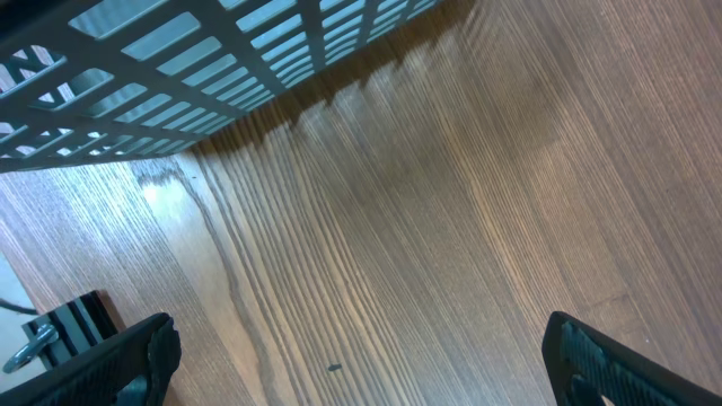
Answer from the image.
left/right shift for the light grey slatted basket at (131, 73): Left by 8.6 cm
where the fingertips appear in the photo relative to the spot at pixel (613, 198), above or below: Below
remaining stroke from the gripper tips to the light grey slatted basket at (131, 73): 7.3 cm
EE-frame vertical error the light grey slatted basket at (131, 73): Up by 5.6 cm
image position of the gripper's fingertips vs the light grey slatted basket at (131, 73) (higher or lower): Lower
